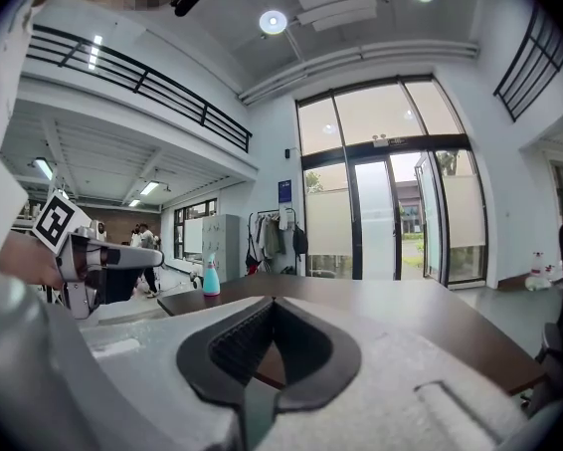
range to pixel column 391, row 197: 2.28 m.
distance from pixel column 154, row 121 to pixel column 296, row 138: 2.57 m.
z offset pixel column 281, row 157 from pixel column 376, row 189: 0.57 m.
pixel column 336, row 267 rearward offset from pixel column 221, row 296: 2.06 m.
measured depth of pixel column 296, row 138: 2.94 m.
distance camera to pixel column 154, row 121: 1.36 m.
